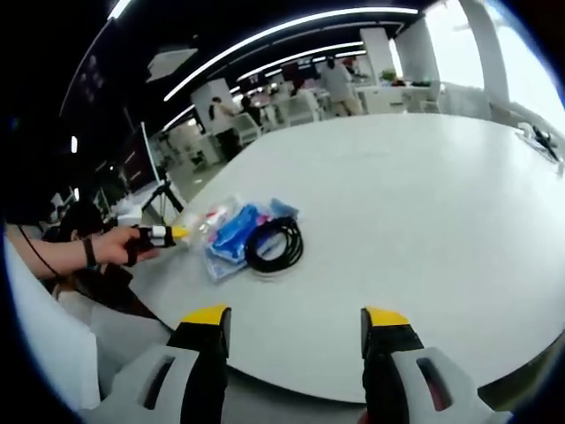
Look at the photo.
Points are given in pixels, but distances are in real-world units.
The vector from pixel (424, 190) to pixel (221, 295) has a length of 46 cm.
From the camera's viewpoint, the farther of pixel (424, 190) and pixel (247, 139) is pixel (247, 139).
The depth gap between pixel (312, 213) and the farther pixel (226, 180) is 33 cm.
